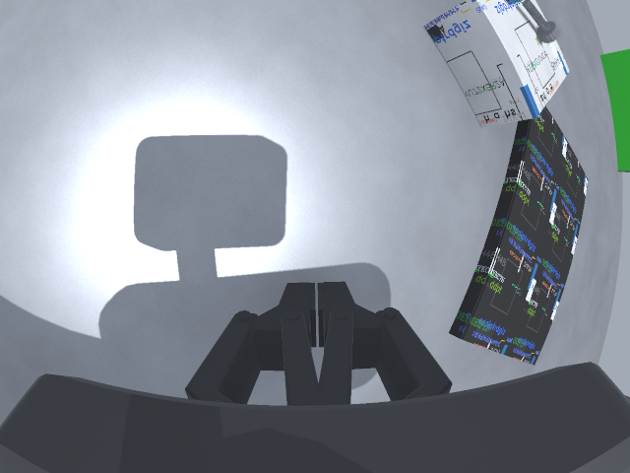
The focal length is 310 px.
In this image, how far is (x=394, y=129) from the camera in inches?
5.23

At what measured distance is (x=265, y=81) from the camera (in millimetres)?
110

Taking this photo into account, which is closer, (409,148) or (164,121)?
(164,121)

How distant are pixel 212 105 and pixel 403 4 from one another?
0.384 ft

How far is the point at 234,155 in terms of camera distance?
0.359 ft

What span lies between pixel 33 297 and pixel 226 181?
3.66 inches

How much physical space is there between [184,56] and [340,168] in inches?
3.07

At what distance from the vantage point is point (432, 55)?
0.14 m

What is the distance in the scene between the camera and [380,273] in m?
0.14

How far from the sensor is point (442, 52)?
138 mm

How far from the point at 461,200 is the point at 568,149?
0.14 meters

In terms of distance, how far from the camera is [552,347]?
225 millimetres

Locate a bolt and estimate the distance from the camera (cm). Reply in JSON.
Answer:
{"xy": [544, 28], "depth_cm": 10.9}

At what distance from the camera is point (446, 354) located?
16.1 centimetres

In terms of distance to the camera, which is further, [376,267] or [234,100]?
[376,267]

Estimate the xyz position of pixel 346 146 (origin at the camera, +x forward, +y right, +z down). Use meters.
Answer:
(0.125, 0.013, -0.038)

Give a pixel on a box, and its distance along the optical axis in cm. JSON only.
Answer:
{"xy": [499, 58], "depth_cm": 11.3}

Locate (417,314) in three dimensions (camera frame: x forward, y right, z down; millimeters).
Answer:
(149, 53, 40)

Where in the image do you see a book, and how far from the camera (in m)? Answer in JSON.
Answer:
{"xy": [527, 245], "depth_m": 0.165}
